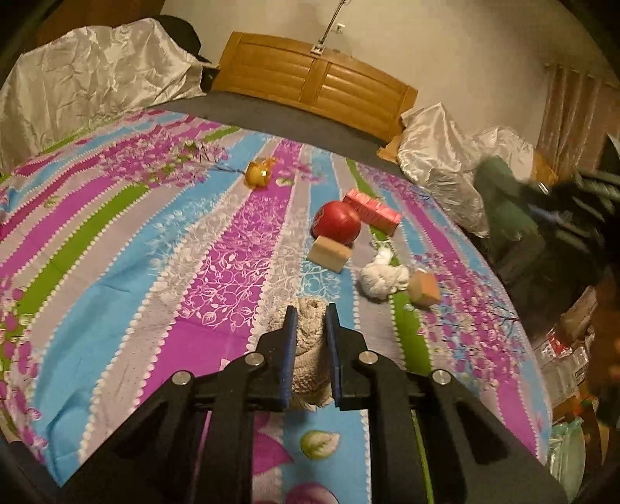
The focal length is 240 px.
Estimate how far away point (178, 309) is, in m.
0.201
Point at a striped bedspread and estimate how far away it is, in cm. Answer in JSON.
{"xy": [117, 240], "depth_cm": 22.3}
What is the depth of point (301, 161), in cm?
66.0
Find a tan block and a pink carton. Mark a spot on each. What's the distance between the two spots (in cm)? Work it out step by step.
Tan block: at (329, 254), depth ≈ 31.6 cm
Pink carton: at (371, 210), depth ≈ 48.8 cm
Offset in the image plane ≈ 13.9 cm
Depth offset = 48.8 − 31.6 = 17.2 cm
Total distance = √(offset in the image plane² + depth offset²) = √(13.9² + 17.2²) = 22.1 cm
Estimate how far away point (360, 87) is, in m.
1.390
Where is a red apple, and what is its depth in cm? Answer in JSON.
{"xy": [336, 222], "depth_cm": 35.8}
